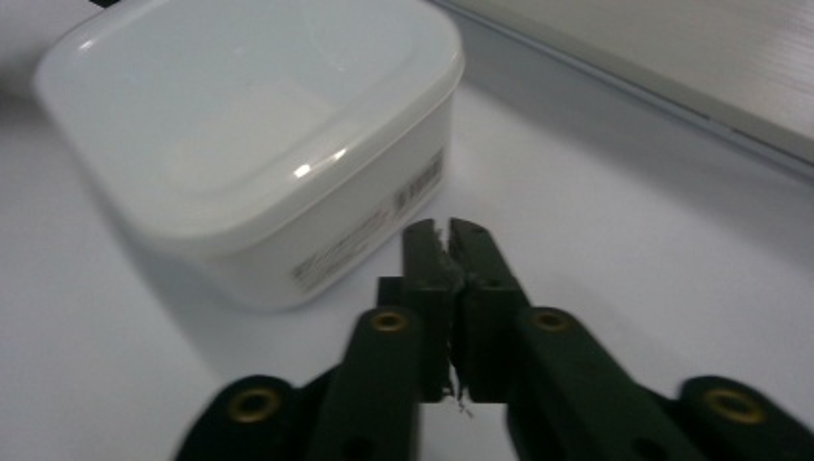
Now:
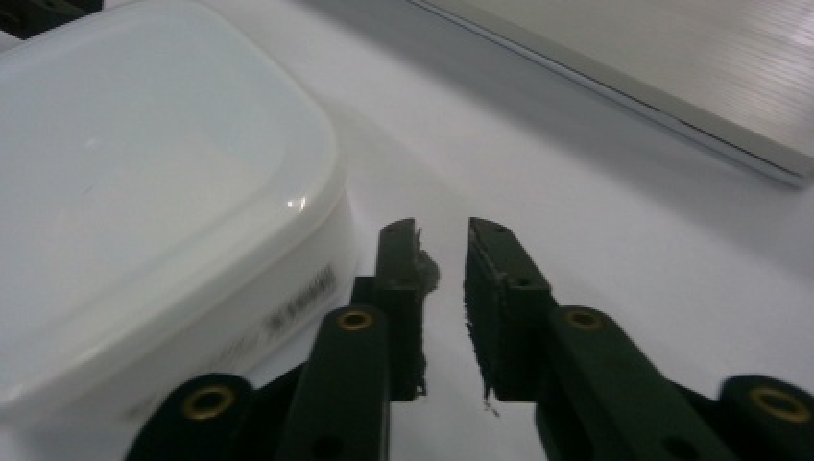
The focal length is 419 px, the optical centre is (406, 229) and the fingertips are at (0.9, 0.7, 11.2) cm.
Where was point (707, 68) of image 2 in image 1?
[764, 71]
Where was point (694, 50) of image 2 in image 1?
[747, 52]
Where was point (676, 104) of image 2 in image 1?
[731, 112]
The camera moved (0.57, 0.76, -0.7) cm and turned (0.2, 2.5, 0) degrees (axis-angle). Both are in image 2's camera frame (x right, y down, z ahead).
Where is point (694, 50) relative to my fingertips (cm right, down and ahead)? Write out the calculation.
Same point in image 1: (747, 52)
Lens distortion: small
With the camera's turn undone = (747, 52) rotated by (-0.2, -2.5, 0) degrees = (717, 60)
Shift in x = 717 - 694 = 23 px
Pixels from centre = 717 - 406 = 311 px
Depth = (focal length · move right - pixels from centre · move ahead) / shift = (419 · 0.57 - 311 · (-0.7)) / 23 = (238.83 - (-217.7)) / 23 = 456.53 / 23 = 19.8 cm
Right of the camera ≈ 13.7 cm
Down from the camera ≈ -8.6 cm
Offset = (right, down, depth) - fingertips = (13.7, -8.6, 19.8) - (0.9, 0.7, 11.2) = (12.8, -9.3, 8.6) cm
Between the fingers? no
